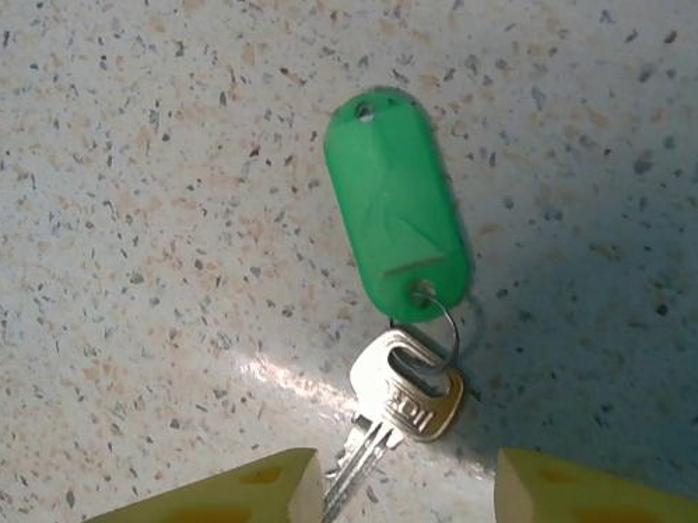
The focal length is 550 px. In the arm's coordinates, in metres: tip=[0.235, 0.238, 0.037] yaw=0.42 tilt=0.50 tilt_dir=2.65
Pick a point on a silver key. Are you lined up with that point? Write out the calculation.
Silver key: pixel (404, 393)
Spot straight below the gripper: (444, 426)
Gap right in the picture ≈ -0.009 m
Gap up in the picture ≈ 0.006 m
Picture right, in the arm's axes = (cos(yaw), sin(yaw)) = (cos(0.42), sin(0.42)) = (0.913, 0.408)
Picture up, in the arm's axes = (-sin(yaw), cos(yaw)) = (-0.408, 0.913)
Move = gap right · picture right + gap up · picture up = -0.009 · (0.913, 0.408) + 0.006 · (-0.408, 0.913) = (-0.011, 0.002) m
Target = tip + move = (0.235, 0.238) + (-0.011, 0.002) = (0.224, 0.240) m
Length of the move = √((-0.011)² + 0.002²) = 0.011 m
Lined up (within 0.02 m)? 0.011 < 0.02, so yes
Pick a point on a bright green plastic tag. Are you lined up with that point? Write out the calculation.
Bright green plastic tag: pixel (395, 204)
Spot straight below the gripper: (444, 426)
Gap right in the picture ≈ -0.010 m
Gap up in the picture ≈ 0.047 m
Picture right, in the arm's axes = (cos(yaw), sin(yaw)) = (cos(0.42), sin(0.42)) = (0.913, 0.408)
Picture up, in the arm's axes = (-sin(yaw), cos(yaw)) = (-0.408, 0.913)
Move = gap right · picture right + gap up · picture up = -0.010 · (0.913, 0.408) + 0.047 · (-0.408, 0.913) = (-0.028, 0.039) m
Target = tip + move = (0.235, 0.238) + (-0.028, 0.039) = (0.207, 0.277) m
Length of the move = √((-0.028)² + 0.039²) = 0.048 m
Lined up (within 0.02 m)? 0.048 ≥ 0.02, so no
